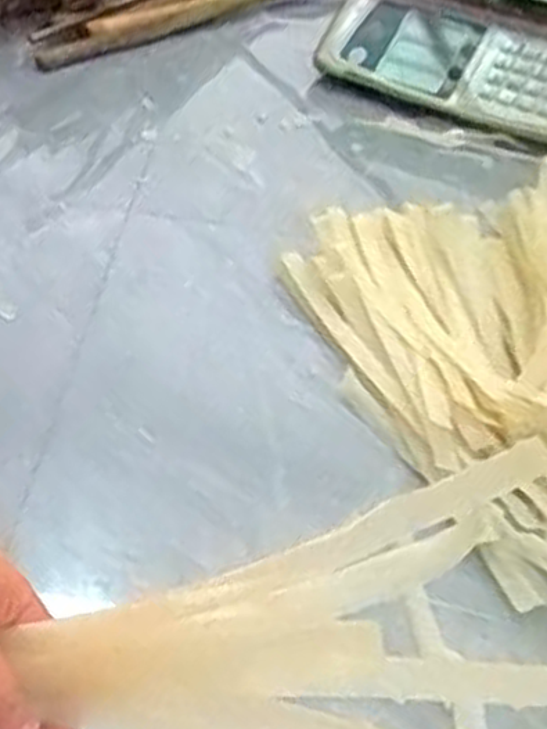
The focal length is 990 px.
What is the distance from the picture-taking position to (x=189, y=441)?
28.61 inches

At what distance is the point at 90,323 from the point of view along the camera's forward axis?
0.808 metres

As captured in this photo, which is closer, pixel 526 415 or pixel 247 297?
pixel 526 415

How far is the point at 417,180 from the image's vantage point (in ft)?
3.860

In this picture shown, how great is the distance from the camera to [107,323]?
81.1cm

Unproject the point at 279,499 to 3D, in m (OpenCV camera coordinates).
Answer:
(0.003, 0.095, 0.689)

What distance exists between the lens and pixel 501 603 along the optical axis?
2.148 feet

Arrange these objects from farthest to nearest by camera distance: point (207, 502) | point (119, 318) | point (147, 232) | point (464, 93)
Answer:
point (464, 93)
point (147, 232)
point (119, 318)
point (207, 502)

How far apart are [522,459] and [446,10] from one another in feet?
2.067

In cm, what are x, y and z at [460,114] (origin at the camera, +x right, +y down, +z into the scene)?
(19.2, -25.8, 111.7)

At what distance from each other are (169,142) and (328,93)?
244mm

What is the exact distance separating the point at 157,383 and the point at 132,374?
0.021 meters

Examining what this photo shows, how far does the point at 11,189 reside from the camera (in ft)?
3.150

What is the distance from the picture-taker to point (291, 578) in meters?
0.397

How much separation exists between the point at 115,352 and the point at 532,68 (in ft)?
1.991

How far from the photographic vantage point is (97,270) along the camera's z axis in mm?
865

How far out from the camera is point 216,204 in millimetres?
982

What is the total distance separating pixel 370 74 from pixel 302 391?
491 millimetres

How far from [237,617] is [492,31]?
0.897 metres

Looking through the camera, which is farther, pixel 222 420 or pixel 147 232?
pixel 147 232

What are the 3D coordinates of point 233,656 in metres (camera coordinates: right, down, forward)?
(-0.016, 0.117, 0.388)

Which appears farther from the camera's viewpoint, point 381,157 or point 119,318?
point 381,157

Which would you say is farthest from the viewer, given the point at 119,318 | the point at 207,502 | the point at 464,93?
the point at 464,93
